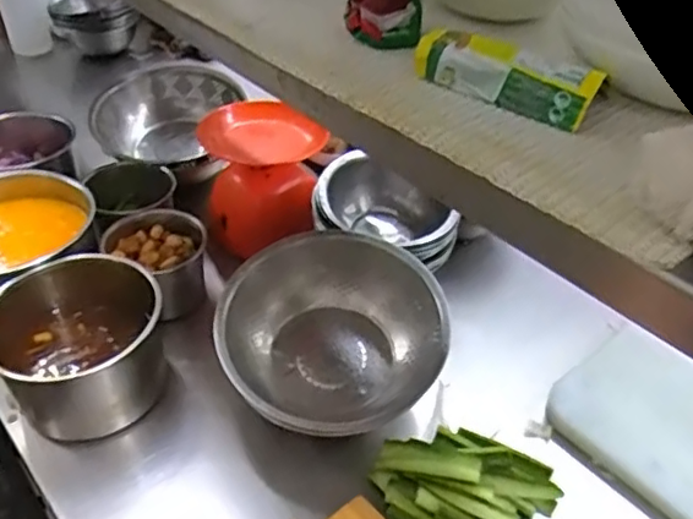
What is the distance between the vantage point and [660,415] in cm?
72.7

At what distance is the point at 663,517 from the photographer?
2.226 feet

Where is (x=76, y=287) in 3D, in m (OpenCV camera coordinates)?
(-0.307, 0.031, 0.781)

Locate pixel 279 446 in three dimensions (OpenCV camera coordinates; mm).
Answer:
(-71, 198, 726)

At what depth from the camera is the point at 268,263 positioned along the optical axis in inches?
29.22

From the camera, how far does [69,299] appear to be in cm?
78.3

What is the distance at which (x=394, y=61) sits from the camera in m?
0.474

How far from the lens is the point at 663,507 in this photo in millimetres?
680

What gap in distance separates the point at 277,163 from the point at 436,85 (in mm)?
470

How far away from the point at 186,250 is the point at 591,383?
0.507 meters

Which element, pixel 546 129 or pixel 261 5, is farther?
pixel 261 5

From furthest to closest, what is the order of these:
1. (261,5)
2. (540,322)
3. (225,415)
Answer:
(540,322)
(225,415)
(261,5)

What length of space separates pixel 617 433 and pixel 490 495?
0.167 m

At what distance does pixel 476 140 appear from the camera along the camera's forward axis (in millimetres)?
396

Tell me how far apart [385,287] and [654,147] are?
46.6 cm

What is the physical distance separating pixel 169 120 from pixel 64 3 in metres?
0.481

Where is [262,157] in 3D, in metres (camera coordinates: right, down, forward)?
(-0.110, -0.134, 0.898)

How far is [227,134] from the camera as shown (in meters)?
0.905

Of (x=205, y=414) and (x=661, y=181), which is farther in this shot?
(x=205, y=414)

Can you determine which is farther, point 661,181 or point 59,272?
point 59,272

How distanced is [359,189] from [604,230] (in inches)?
22.21

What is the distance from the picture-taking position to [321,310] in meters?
0.792

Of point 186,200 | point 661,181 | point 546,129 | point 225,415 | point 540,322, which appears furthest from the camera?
point 186,200
